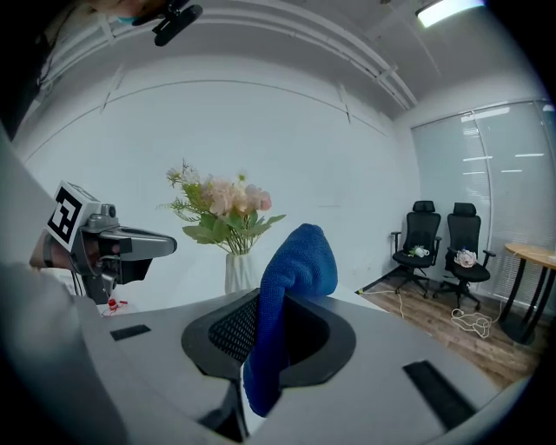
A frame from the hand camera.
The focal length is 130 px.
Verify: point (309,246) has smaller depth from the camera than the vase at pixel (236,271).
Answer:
Yes
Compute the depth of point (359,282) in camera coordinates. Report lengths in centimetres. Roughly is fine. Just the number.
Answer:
133
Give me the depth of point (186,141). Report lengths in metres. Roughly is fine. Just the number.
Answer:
0.66
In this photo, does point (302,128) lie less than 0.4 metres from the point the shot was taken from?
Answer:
No
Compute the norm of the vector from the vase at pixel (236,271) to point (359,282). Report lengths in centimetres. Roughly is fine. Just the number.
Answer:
167
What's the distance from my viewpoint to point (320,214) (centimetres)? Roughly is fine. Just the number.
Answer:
104
